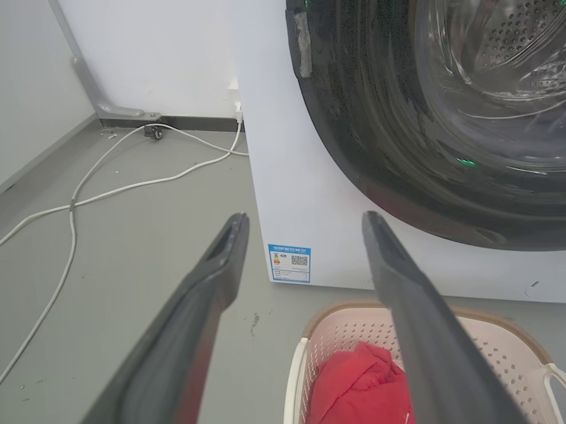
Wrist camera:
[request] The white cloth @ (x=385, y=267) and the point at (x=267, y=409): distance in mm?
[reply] There isn't a white cloth in this view.
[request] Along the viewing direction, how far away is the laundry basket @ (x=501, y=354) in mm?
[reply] That's 361 millimetres.
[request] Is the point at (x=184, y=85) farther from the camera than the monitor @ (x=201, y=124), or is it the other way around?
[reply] I can't see the monitor here.
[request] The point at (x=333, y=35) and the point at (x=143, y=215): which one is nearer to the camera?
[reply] The point at (x=333, y=35), by the look of it.
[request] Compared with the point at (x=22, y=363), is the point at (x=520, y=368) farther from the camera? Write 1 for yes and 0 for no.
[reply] 0
